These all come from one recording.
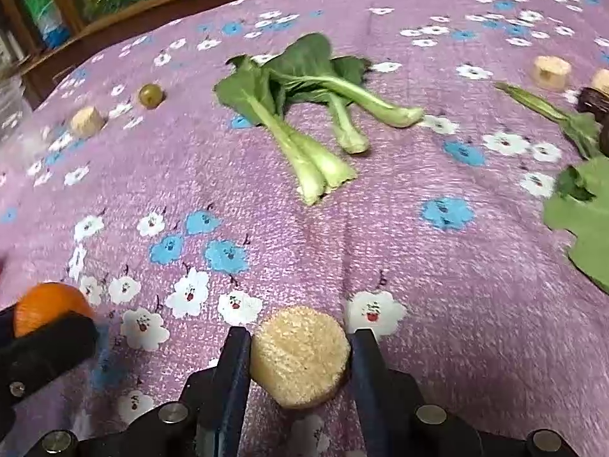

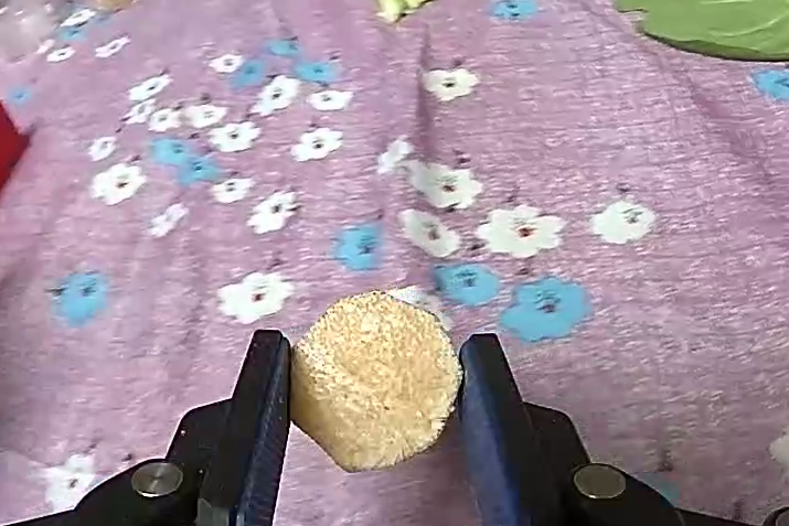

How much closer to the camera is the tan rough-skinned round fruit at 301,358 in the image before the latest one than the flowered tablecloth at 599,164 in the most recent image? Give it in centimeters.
12.3
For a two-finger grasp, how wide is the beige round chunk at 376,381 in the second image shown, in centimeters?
3.2
